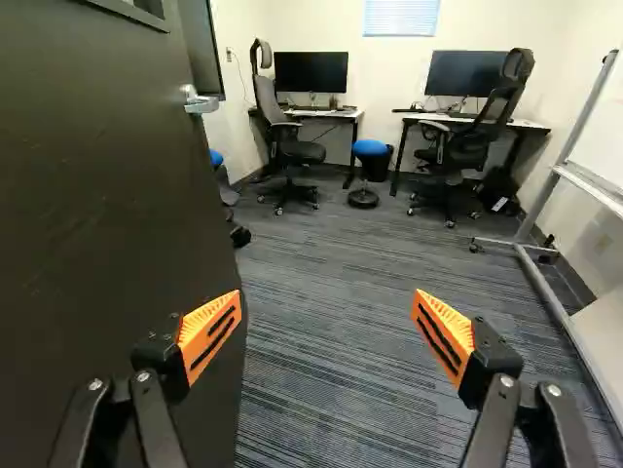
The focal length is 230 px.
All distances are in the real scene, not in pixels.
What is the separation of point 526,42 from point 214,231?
10.195 ft

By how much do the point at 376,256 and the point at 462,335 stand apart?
160.3 cm

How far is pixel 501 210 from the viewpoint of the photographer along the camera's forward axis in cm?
228.0

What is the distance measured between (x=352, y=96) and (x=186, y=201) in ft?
9.10

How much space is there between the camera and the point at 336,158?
315.4 centimetres

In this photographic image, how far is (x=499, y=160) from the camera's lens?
2.51m

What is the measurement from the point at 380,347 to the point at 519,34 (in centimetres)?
295.7

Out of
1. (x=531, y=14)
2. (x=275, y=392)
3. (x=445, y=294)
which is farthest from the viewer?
(x=531, y=14)

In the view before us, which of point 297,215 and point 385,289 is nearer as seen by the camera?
point 385,289

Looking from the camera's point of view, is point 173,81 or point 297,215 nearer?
point 173,81

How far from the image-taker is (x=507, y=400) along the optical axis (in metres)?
0.09

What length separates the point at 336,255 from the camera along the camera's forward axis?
5.573ft

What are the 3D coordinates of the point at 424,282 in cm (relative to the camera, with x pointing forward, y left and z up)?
(148.3, -67.8, -23.8)

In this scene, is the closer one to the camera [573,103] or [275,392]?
[275,392]

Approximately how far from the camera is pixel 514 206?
2.18m

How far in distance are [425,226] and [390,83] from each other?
65.45 inches

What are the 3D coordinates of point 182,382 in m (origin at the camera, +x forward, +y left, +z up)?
(0.119, 0.071, -0.071)

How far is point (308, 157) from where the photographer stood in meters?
1.97

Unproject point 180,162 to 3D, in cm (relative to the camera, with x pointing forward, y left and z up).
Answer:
(52.3, 31.3, 18.7)

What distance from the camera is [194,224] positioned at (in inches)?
23.02

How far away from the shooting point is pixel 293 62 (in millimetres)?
2433

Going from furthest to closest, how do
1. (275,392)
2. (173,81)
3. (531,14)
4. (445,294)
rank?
(531,14)
(445,294)
(275,392)
(173,81)

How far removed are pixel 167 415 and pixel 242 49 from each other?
3.11 metres
